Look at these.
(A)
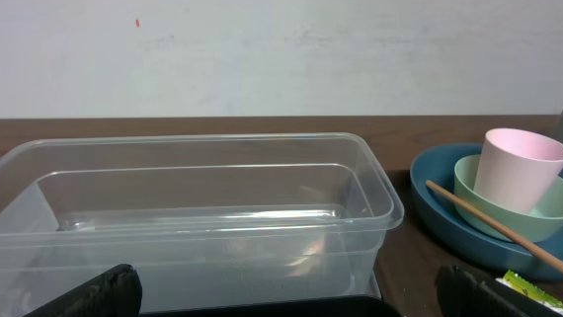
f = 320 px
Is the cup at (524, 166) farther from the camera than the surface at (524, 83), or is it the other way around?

The surface at (524, 83)

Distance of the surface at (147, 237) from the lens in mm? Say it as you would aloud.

One hundred ninety-seven millimetres

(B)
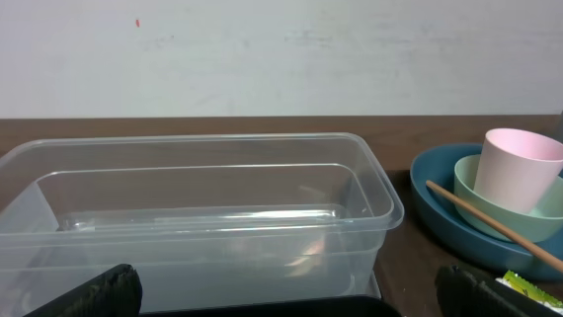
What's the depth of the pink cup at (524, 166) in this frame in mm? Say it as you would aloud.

Three hundred two millimetres

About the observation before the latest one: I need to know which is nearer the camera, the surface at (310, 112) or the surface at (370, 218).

The surface at (370, 218)

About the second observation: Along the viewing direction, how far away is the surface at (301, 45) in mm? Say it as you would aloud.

Five hundred sixty-one millimetres

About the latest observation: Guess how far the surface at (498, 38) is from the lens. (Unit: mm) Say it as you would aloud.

Five hundred sixty-eight millimetres

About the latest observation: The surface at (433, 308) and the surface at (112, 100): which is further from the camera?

The surface at (112, 100)

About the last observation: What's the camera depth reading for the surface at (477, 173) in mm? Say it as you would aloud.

Three hundred fifty-two millimetres

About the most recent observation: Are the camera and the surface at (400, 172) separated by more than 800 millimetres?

No

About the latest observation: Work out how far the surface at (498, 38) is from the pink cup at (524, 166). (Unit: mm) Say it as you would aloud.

Three hundred eighty-one millimetres

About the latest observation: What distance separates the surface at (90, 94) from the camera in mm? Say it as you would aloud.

Five hundred eighty-eight millimetres

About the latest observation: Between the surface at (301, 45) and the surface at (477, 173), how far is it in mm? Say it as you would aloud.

Three hundred fifty-one millimetres

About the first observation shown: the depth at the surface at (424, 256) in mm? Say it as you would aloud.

Three hundred fifteen millimetres

